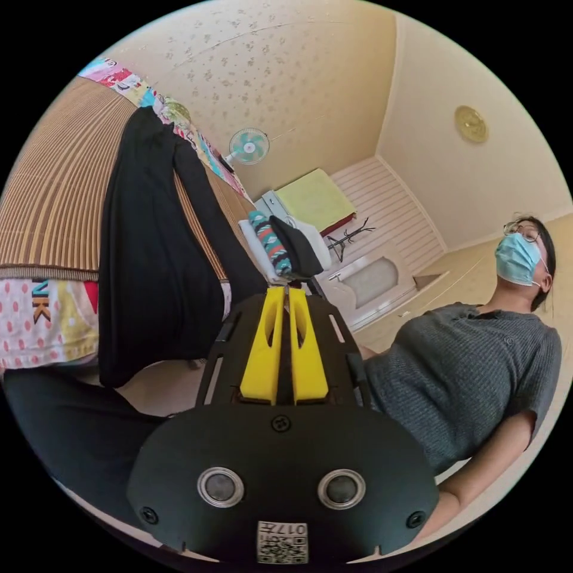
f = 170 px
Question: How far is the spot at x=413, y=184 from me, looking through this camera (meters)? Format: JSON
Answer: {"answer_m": 2.59}

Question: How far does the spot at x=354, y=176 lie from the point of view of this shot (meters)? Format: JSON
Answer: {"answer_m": 3.01}

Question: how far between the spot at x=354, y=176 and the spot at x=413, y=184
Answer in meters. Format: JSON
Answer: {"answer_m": 1.34}

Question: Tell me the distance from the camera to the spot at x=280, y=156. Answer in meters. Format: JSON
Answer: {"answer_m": 2.14}

